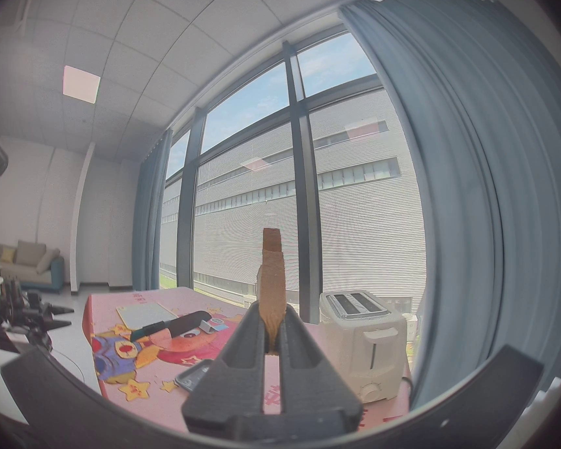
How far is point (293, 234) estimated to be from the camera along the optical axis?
1.05m

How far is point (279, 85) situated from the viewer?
4.066 ft

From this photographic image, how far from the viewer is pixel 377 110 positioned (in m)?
0.80

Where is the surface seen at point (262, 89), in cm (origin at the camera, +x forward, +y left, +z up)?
(137.3, 16.3, 132.9)

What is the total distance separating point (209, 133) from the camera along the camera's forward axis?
1.86 metres

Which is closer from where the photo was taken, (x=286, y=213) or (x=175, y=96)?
(x=286, y=213)

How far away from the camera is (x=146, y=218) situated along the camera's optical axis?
2.01 metres

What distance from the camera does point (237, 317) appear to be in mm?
611

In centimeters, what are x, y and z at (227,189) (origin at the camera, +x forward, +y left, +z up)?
(146.9, 48.1, 31.7)

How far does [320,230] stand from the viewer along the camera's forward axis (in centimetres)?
97.0

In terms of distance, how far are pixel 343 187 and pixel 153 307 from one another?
3.672ft

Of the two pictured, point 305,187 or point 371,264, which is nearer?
point 371,264

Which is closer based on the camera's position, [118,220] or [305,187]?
[305,187]

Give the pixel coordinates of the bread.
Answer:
(272,279)

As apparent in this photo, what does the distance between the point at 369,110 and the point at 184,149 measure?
2.35 metres

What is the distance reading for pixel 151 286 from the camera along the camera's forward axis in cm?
184.1

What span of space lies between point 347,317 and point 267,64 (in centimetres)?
212.1

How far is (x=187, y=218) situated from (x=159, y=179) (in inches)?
37.49
